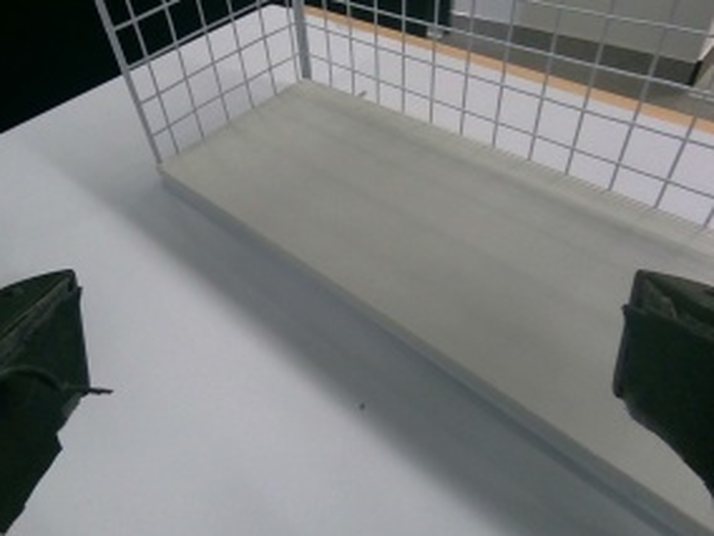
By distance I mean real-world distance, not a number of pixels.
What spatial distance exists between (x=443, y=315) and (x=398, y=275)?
0.035m

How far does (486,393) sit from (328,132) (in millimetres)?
223

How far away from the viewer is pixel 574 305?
277mm

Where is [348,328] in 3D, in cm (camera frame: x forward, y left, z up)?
(29.5, 0.5, -3.2)

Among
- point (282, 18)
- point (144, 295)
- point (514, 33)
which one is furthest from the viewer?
point (514, 33)

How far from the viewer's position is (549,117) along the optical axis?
413mm

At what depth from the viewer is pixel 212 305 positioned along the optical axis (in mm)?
312

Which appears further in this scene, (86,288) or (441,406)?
(86,288)

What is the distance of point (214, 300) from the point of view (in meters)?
0.314

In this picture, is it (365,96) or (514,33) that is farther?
(514,33)

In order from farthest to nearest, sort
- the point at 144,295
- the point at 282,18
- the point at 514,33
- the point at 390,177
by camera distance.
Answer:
the point at 514,33 → the point at 282,18 → the point at 390,177 → the point at 144,295

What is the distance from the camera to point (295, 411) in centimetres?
26.4

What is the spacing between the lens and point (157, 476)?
0.245 metres

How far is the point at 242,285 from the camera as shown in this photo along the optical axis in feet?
1.051

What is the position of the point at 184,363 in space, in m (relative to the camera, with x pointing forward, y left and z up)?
(0.286, 0.092, -0.051)

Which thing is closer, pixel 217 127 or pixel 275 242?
pixel 275 242

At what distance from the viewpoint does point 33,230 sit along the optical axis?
36.8 centimetres

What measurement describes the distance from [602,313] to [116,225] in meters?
0.302

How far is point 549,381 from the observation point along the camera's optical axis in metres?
0.250

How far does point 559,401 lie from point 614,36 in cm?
167.6

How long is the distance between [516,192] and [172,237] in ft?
0.719

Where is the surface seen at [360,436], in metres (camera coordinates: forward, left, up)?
(0.254, -0.001, -0.077)

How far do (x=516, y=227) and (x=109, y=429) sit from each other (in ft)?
0.792
